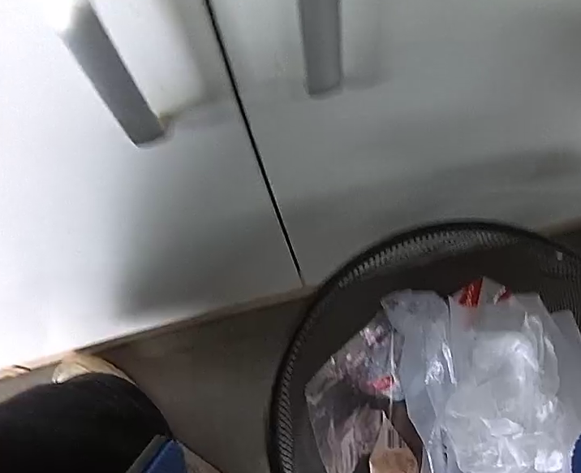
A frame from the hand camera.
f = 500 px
Input: For point <441, 4> and point <286, 167>, which is farther from the camera?
Output: Point <286, 167>
Input: Pick the farther one: point <141, 120> or point <461, 333>.
Output: Point <461, 333>
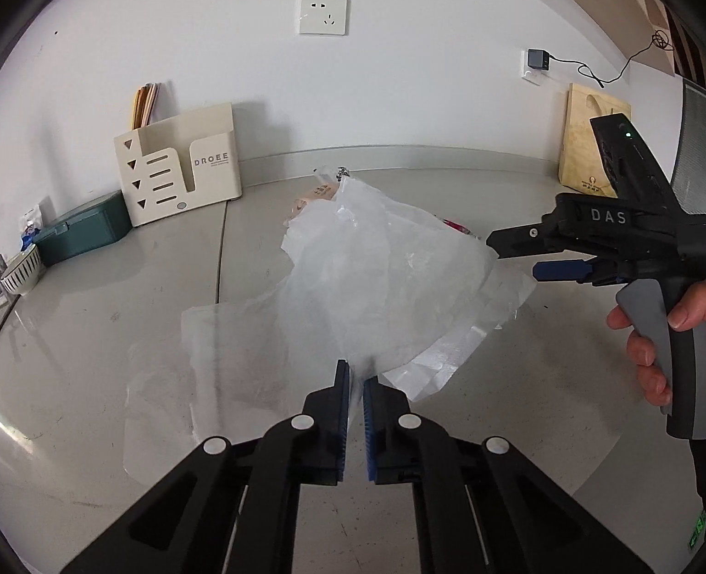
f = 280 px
Input: For point <542, 457> and point <401, 87>, which is farther from the camera?
Output: Point <401, 87>
Input: Pick the farther one: point <279, 332> or point <518, 167>.
Output: Point <518, 167>
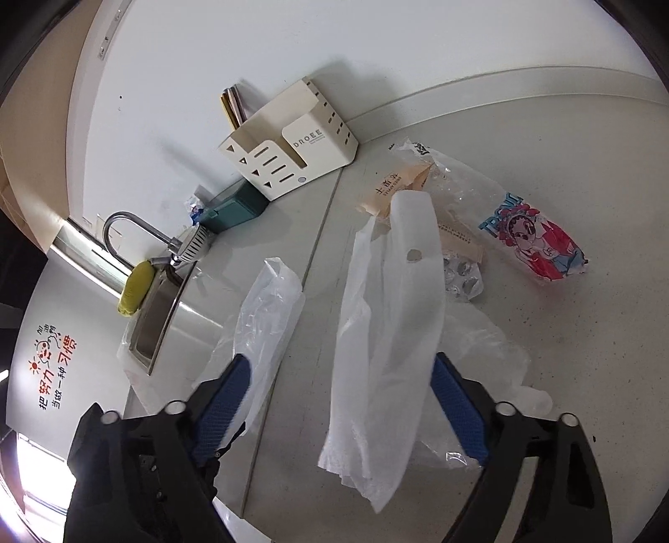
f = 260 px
Input: For point <313, 243> and point <255, 181>, which is farther from the camera?
Output: Point <255, 181>
Input: Pick the farther one: point <142, 275> or point <222, 185>.
Output: Point <142, 275>
